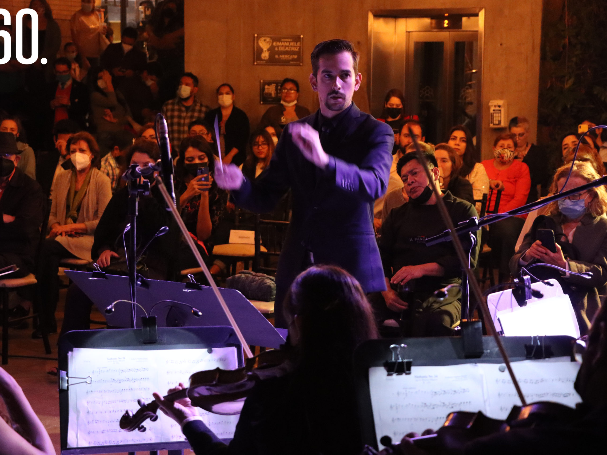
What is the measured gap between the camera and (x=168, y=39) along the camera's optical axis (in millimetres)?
16113

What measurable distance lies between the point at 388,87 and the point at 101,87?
10.0ft

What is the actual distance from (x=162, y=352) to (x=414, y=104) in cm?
1264

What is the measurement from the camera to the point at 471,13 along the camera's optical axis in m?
15.3

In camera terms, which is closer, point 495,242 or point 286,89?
point 495,242

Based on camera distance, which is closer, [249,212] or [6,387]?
[6,387]

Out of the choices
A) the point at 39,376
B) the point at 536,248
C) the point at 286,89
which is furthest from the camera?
the point at 286,89

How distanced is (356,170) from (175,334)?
65cm

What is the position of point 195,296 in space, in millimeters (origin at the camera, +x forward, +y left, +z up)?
(4775, 350, -223)

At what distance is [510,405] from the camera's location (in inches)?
117

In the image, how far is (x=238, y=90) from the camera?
1576 cm

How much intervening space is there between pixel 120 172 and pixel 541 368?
23.8 ft

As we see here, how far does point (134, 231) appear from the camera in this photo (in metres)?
4.56

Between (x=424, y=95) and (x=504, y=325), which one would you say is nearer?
(x=504, y=325)

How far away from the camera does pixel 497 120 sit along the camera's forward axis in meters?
15.0

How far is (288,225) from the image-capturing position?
4.18 metres

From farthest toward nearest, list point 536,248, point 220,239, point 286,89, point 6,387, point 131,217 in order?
point 286,89
point 220,239
point 536,248
point 131,217
point 6,387

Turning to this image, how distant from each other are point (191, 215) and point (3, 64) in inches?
296

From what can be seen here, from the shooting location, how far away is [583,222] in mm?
6366

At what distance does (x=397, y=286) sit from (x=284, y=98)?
7.74 meters

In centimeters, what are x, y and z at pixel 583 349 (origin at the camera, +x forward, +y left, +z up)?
(312, -59, -26)

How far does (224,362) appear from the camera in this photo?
3.77 meters

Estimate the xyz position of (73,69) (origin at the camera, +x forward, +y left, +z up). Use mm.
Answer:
(15449, 2411, 1656)
